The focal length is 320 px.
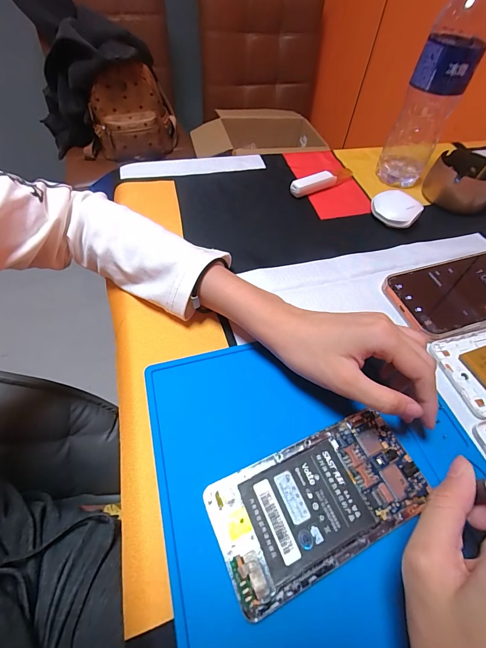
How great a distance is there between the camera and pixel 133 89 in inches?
33.79

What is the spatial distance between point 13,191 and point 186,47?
109.6 cm

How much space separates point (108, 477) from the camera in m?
0.467

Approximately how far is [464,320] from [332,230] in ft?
0.578

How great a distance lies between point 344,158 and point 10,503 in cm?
63.4

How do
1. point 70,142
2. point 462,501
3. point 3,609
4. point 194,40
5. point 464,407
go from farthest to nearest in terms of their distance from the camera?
point 70,142 → point 194,40 → point 3,609 → point 464,407 → point 462,501

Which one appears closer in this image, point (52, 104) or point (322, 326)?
point (322, 326)

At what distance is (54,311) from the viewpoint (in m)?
1.209

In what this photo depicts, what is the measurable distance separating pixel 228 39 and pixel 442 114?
90.1 centimetres

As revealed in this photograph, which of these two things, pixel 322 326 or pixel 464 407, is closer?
pixel 322 326

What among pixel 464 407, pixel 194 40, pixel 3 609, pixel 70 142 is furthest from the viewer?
pixel 70 142

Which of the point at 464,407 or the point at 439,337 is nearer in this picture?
the point at 464,407

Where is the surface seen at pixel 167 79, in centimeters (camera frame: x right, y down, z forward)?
(-27.2, -88.3, 112.2)

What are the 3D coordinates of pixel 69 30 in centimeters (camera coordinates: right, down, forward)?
(-42.0, -71.0, 75.0)

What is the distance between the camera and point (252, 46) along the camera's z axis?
100.4 cm

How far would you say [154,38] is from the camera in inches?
39.60

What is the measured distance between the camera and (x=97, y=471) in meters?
0.461

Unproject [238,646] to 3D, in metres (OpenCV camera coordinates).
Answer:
(-0.002, 0.171, 0.183)

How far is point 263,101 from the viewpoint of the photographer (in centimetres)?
109.7

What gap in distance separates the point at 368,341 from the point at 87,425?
404 mm

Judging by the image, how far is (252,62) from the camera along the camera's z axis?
3.374 feet

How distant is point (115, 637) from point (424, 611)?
11.97 inches

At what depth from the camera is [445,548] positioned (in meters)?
0.151
